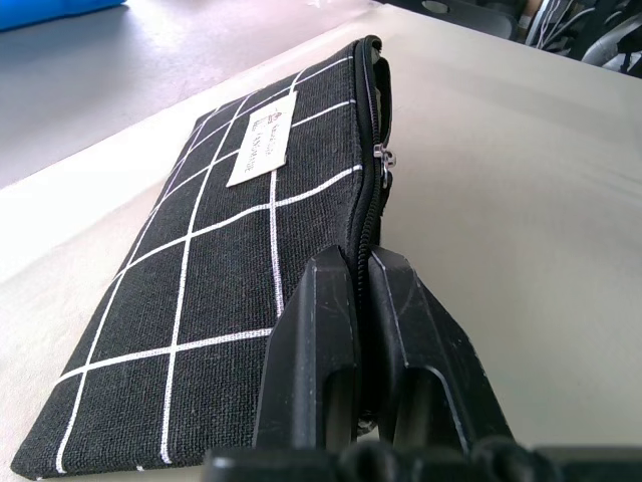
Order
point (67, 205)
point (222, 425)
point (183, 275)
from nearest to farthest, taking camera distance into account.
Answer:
point (222, 425) < point (183, 275) < point (67, 205)

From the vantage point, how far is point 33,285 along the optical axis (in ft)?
0.597

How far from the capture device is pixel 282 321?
7.1cm

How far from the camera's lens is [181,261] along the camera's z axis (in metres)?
0.143

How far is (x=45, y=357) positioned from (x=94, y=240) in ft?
0.224

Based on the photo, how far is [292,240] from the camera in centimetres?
11.9

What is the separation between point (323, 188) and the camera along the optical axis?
0.406ft

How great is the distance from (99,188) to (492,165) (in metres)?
0.256

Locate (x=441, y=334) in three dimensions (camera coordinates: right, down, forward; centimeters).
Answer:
(2.0, 1.5, 6.5)

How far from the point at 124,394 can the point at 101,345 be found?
1.22 inches

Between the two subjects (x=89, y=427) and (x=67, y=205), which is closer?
(x=89, y=427)

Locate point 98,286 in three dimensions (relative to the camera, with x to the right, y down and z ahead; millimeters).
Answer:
(-104, 21, 185)

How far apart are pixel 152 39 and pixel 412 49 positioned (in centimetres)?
26.6

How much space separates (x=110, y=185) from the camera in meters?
0.238

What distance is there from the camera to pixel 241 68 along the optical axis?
1.232 ft

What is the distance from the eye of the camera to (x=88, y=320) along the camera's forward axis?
170mm

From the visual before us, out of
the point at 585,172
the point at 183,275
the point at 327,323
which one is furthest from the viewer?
the point at 585,172

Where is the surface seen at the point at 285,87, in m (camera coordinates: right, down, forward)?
(-0.017, -0.075, 0.192)

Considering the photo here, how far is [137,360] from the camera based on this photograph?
0.126 metres

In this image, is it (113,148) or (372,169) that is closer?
(372,169)

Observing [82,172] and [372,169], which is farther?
[82,172]

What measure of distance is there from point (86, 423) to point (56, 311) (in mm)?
74

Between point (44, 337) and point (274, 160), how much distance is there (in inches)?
4.75
